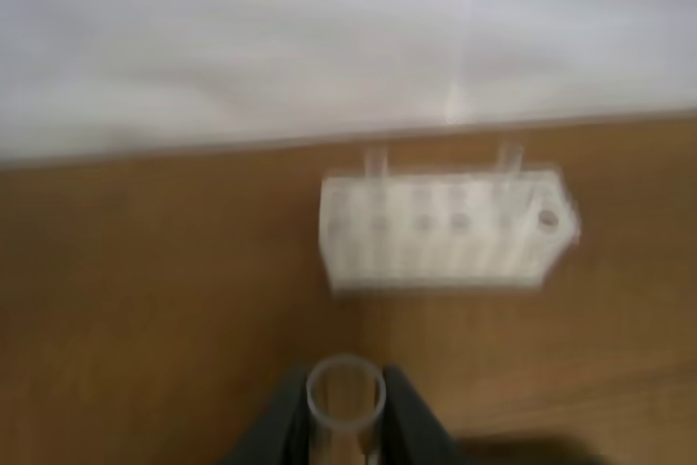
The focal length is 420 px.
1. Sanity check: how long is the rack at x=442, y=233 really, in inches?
around 7.5 inches
